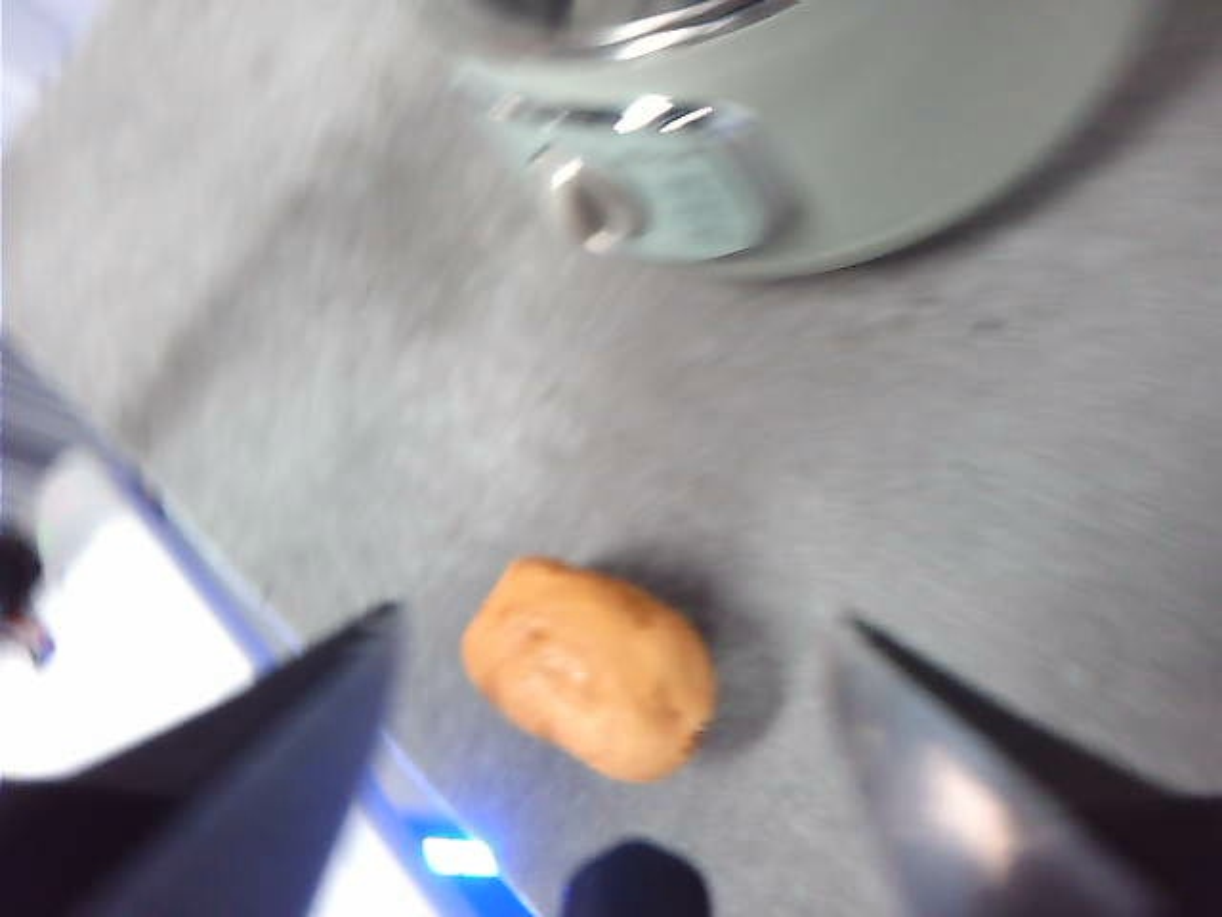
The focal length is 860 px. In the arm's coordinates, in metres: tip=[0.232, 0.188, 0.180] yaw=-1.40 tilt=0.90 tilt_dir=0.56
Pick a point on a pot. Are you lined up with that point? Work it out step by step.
Pot: at (842, 136)
Spot straight below the gripper: (844, 746)
Offset right in the picture ≈ 0.033 m
Offset up in the picture ≈ 0.153 m
Picture right, in the arm's axes = (cos(yaw), sin(yaw)) = (cos(-1.40), sin(-1.40)) = (0.170, -0.985)
Picture up, in the arm's axes = (-sin(yaw), cos(yaw)) = (0.985, 0.170)
Move = offset right × picture right + offset up × picture up = 0.033 × (0.170, -0.985) + 0.153 × (0.985, 0.170) = (0.156, -0.006) m
Target = tip + move = (0.232, 0.188) + (0.156, -0.006) = (0.388, 0.182) m
Distance to move = √(0.156² + (-0.006)²) = 0.156 m
Lined up (within 0.02 m)? 0.156 ≥ 0.02, so no
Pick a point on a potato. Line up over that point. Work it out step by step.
Potato: at (590, 667)
Spot straight below the gripper: (844, 746)
Offset right in the picture ≈ -0.066 m
Offset up in the picture ≈ 0.021 m
Picture right, in the arm's axes = (cos(yaw), sin(yaw)) = (cos(-1.40), sin(-1.40)) = (0.170, -0.985)
Picture up, in the arm's axes = (-sin(yaw), cos(yaw)) = (0.985, 0.170)
Move = offset right × picture right + offset up × picture up = -0.066 × (0.170, -0.985) + 0.021 × (0.985, 0.170) = (0.009, 0.069) m
Target = tip + move = (0.232, 0.188) + (0.009, 0.069) = (0.241, 0.257) m
Distance to move = √(0.009² + 0.069²) = 0.070 m
Already lined up (within 0.02 m)? 0.070 ≥ 0.02, so no
